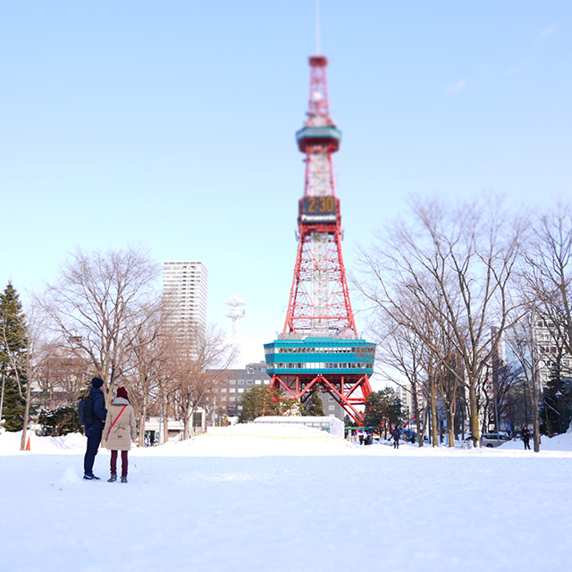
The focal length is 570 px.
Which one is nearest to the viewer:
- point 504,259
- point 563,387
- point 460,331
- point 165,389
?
point 504,259

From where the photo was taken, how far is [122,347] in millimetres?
29609

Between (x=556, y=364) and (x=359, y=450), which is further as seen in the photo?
(x=556, y=364)

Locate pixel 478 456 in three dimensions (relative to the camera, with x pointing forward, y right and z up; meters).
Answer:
(19.70, 6.69, -5.91)

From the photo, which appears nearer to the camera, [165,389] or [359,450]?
[359,450]

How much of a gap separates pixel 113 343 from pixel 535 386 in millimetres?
21255

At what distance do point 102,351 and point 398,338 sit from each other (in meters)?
17.9

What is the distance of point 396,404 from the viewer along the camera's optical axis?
3105 inches

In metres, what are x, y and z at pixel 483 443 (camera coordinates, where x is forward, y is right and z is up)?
(48.03, 16.68, -13.35)

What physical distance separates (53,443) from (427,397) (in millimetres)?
23356

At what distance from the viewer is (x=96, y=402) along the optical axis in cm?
976

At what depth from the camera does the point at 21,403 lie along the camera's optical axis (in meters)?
43.8

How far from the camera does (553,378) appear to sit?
175 feet

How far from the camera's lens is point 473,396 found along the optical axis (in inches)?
974

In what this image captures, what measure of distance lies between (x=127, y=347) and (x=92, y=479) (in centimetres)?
2071

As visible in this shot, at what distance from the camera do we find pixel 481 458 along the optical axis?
18.4 m

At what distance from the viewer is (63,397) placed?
2377 inches

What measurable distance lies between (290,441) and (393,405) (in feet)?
172

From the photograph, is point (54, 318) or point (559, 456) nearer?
point (559, 456)

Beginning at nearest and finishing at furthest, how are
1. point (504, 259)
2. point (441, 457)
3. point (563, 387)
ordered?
1. point (441, 457)
2. point (504, 259)
3. point (563, 387)

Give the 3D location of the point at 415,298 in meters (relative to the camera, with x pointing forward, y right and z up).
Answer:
(30.17, 6.87, -0.69)

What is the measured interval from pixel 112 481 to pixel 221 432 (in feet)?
68.5

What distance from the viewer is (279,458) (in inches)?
720
